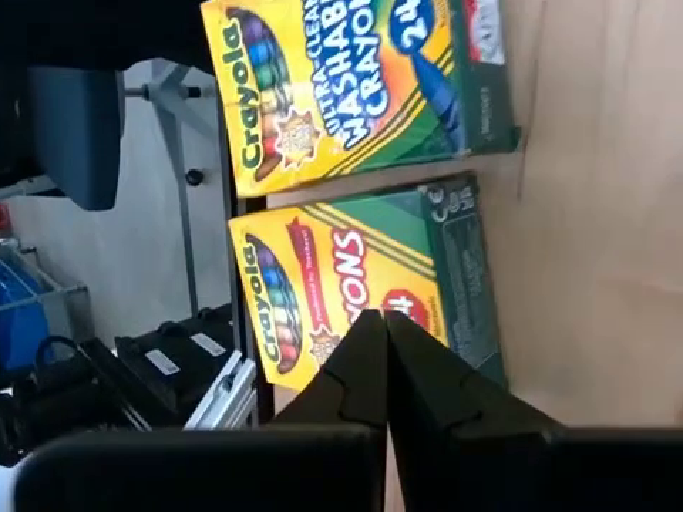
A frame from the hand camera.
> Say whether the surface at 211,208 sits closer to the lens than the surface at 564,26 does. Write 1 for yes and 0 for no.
0
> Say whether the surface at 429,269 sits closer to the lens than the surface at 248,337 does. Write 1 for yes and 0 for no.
1
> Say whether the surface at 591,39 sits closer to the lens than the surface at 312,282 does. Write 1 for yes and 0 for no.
1
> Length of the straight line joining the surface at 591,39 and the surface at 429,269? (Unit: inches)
2.7
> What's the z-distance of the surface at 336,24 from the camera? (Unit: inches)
5.2
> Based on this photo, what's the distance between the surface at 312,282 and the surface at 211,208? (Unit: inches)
72.0
